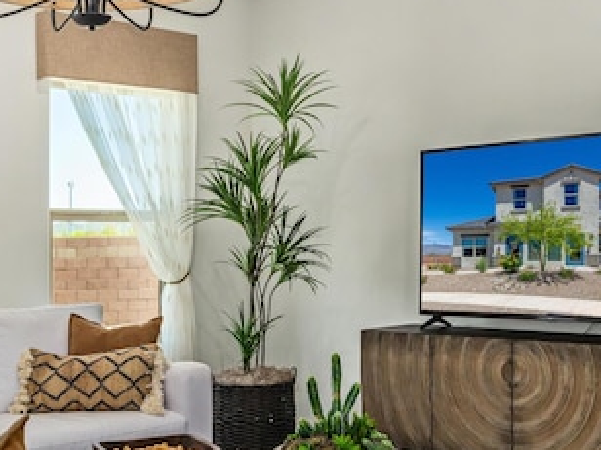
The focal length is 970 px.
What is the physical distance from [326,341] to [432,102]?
1.44 meters

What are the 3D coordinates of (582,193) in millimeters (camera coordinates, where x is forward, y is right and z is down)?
(4294, 1208, -134)

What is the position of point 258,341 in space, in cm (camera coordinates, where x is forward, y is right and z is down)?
(529, -23, 64)

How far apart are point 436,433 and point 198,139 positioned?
7.38ft

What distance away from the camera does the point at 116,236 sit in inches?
209

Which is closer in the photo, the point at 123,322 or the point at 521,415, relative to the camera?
the point at 521,415

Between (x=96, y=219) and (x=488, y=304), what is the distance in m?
2.10

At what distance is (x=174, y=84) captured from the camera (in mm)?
5415

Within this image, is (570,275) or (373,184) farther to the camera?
(373,184)

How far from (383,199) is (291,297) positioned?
84 cm

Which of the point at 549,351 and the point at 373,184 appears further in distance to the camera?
the point at 373,184

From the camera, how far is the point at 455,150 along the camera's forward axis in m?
4.71

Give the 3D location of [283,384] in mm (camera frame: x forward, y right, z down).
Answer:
(4953, -86, 815)

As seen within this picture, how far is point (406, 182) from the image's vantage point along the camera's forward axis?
201 inches

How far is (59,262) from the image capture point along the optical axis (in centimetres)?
503

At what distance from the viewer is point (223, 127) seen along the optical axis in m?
5.78

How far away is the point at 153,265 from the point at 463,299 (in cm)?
175

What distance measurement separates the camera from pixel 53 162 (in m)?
5.04

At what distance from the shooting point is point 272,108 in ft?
18.6

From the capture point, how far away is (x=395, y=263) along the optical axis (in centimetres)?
514

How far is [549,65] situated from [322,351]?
196cm
